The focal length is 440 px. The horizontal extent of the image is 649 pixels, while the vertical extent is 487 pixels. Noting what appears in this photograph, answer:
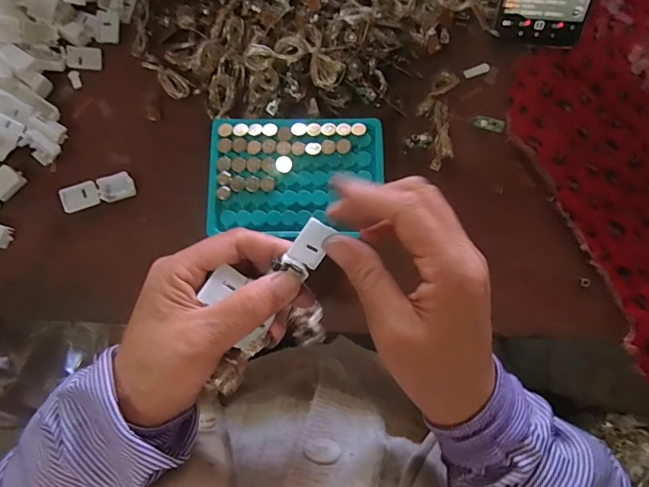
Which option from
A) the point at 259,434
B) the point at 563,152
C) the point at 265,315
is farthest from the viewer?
the point at 563,152

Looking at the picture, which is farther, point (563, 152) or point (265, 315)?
point (563, 152)

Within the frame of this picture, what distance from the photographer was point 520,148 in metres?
0.371

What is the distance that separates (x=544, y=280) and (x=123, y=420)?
12.06 inches

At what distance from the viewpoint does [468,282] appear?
21.2 cm

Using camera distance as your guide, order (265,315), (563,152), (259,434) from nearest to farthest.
(265,315) → (259,434) → (563,152)

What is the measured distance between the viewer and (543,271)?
34.5 centimetres

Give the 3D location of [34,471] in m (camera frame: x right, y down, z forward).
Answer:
(-0.161, 0.127, 0.244)

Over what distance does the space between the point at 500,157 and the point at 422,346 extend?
222 mm

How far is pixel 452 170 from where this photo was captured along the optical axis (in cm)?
37.5

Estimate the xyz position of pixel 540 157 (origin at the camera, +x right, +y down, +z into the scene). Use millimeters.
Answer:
(181, -72, 367)

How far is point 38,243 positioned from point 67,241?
23 mm

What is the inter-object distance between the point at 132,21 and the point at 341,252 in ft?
1.068

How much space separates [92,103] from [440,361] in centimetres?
36.1

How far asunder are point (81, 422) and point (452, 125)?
0.344 meters

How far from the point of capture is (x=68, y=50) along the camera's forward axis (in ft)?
1.279

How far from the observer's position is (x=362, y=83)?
14.31 inches

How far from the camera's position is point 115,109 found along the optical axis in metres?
0.385

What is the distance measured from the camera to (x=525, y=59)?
38.6 centimetres

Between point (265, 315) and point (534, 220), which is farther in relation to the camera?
point (534, 220)

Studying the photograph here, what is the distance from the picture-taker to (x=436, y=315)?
0.709 ft

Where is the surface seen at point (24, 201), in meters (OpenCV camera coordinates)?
(-0.250, -0.035, 0.367)

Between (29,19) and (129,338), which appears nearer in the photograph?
(129,338)
